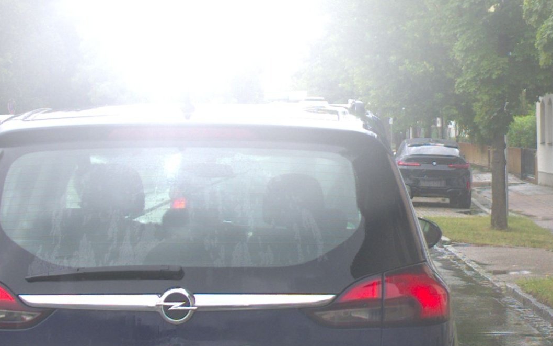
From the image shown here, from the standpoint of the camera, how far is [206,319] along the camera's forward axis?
5158mm

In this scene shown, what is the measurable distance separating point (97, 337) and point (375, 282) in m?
0.82

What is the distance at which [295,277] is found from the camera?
5189 mm

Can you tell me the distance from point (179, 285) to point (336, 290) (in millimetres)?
453

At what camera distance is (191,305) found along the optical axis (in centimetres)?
516

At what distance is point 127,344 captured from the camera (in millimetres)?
5184

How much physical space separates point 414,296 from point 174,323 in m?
0.73

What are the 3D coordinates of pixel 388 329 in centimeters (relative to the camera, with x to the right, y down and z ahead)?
(33, 46, 525)

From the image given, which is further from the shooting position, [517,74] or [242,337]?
[517,74]

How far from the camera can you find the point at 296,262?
5144 mm

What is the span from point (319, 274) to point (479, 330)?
51 cm

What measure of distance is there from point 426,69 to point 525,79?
81.9 feet

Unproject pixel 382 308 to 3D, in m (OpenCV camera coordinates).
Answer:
(0.31, 0.40, 5.27)

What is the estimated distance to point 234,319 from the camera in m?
5.20

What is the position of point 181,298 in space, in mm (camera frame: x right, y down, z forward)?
(-273, 358, 5167)

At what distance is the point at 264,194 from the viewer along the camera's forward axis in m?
5.27

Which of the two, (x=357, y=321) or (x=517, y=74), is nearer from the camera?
(x=357, y=321)

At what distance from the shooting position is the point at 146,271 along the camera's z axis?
524 cm

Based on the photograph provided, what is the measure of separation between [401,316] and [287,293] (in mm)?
365

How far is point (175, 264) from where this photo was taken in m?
5.18
